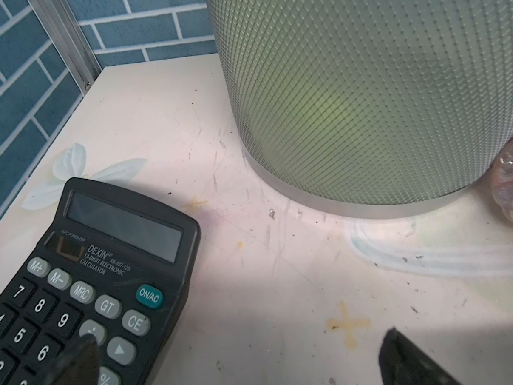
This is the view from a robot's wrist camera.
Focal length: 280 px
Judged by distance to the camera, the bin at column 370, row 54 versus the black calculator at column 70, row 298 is closer.
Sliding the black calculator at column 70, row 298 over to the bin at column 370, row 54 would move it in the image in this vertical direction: up.
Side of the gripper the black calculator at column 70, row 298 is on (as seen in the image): left
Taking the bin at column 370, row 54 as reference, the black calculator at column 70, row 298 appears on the left side in the photo.
